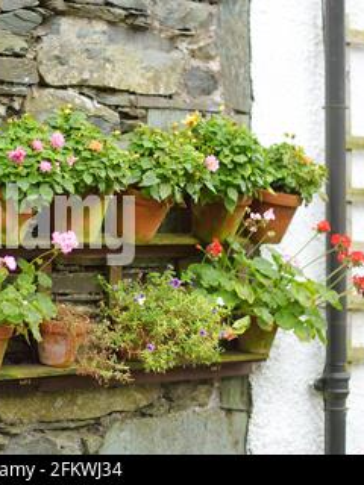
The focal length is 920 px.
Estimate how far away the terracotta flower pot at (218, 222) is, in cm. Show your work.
Edge pixels: (192, 211), (250, 203)
Actual span ≈ 21.5 cm
Span in the image = √((250 - 192)² + (211 - 203)²) = 59 px
Distance = focal length · actual span / span in the image = 920 · 21.5 / 59 = 335.3 cm
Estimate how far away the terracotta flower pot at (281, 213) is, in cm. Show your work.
Edge pixels: (276, 192), (276, 244)
Actual span ≈ 19.4 cm
Span in the image = 244 - 192 = 52 px
Distance = focal length · actual span / span in the image = 920 · 19.4 / 52 = 343.2 cm
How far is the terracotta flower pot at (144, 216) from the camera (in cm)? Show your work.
Edge pixels: (136, 190), (136, 242)
Actual span ≈ 17.7 cm
Span in the image = 242 - 190 = 52 px
Distance = focal length · actual span / span in the image = 920 · 17.7 / 52 = 313.2 cm
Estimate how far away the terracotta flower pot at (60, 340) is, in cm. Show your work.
Edge pixels: (38, 343), (82, 343)
Actual span ≈ 14.2 cm
Span in the image = 82 - 38 = 44 px
Distance = focal length · actual span / span in the image = 920 · 14.2 / 44 = 296.9 cm
